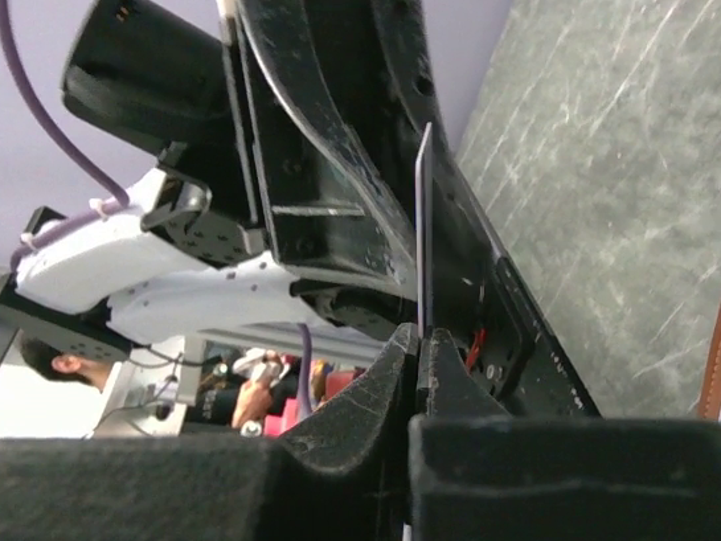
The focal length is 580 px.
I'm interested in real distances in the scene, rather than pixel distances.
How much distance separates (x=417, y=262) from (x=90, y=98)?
0.194 metres

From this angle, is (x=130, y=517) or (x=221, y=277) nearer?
(x=130, y=517)

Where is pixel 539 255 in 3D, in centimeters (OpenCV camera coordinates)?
(13.3, -1.1, 41.3)

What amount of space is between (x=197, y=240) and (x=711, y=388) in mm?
297

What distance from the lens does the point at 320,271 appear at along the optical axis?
0.719 feet

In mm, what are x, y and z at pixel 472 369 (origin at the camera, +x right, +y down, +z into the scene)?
(92, 80, 456)

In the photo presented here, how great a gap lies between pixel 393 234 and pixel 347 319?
0.883 feet

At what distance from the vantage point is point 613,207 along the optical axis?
32.7cm

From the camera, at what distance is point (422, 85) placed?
0.697 feet

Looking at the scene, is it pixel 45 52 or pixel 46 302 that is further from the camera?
pixel 45 52

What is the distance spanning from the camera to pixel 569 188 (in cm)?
38.9

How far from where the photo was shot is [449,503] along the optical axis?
0.031 metres

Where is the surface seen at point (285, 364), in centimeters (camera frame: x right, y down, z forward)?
(-19.2, 24.9, 157.0)

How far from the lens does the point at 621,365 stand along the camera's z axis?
11.32 inches

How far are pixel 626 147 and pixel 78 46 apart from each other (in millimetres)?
287

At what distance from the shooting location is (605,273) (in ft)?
1.050

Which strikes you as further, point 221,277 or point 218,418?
point 218,418

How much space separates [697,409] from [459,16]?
1.811 feet

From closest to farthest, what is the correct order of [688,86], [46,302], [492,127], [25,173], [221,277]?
[688,86]
[221,277]
[46,302]
[492,127]
[25,173]

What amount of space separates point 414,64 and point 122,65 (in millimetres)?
136

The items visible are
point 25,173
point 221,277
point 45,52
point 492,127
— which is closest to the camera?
point 221,277

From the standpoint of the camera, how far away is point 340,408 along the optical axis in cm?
9.3

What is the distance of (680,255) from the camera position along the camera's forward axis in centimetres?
25.9
